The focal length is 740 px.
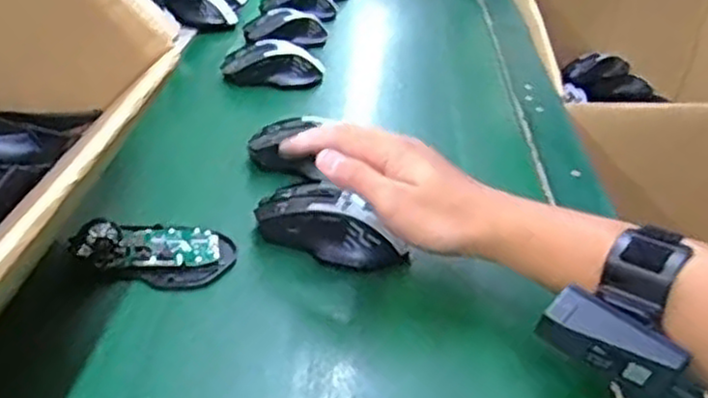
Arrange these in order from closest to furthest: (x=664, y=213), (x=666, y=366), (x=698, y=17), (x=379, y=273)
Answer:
(x=666, y=366) → (x=379, y=273) → (x=664, y=213) → (x=698, y=17)

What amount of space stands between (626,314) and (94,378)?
0.977 feet

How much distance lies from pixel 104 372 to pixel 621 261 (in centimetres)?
30.0

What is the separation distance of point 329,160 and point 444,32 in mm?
956

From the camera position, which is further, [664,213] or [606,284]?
[664,213]

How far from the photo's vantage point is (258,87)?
81.7 cm

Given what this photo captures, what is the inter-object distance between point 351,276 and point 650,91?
3.325 ft

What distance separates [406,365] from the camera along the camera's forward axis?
470mm

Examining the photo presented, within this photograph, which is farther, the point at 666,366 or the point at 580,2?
the point at 580,2

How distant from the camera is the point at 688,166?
0.90m

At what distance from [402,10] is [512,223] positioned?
993 millimetres

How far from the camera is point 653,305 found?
434 millimetres

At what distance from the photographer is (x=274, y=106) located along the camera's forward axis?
2.633ft

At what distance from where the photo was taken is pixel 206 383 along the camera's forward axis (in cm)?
41.9

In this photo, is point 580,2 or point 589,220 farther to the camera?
point 580,2

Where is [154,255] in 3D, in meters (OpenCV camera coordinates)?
(-0.141, 0.040, 0.505)

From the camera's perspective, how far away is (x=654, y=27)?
4.457 ft

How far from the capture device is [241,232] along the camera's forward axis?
0.57 meters

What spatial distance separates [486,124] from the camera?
1.42 m

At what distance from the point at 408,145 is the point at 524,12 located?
71.8cm

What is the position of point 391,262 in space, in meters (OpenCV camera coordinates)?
(0.026, 0.046, 0.550)

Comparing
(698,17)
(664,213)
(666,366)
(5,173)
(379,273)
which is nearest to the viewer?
(666,366)

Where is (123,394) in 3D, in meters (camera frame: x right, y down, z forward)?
(-0.129, 0.110, 0.398)
